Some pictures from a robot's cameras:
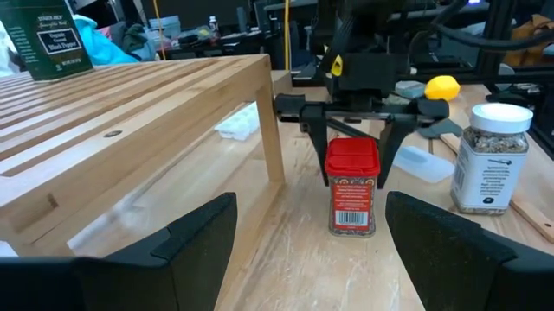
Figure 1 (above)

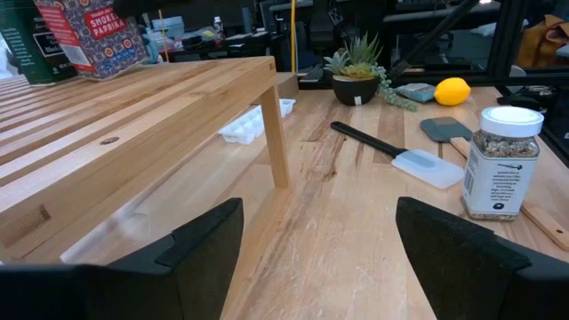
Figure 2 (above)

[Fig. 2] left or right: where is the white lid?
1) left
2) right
2
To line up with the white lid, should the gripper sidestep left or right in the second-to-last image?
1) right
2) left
1
